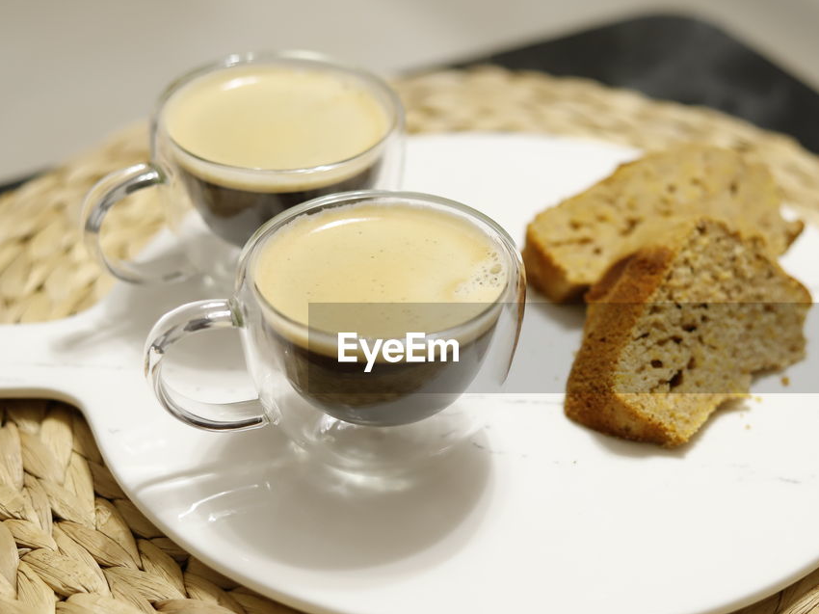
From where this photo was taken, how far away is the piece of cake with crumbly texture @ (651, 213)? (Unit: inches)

About 21.3in.

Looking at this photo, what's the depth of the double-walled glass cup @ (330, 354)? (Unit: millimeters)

Its depth is about 428mm.

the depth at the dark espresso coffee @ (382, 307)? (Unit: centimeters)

Its depth is about 44.0cm.

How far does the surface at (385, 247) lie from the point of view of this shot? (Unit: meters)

The camera is 0.460m from the surface at (385, 247).

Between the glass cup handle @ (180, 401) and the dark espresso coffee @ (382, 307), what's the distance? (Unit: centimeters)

Somewhere around 5.7cm.

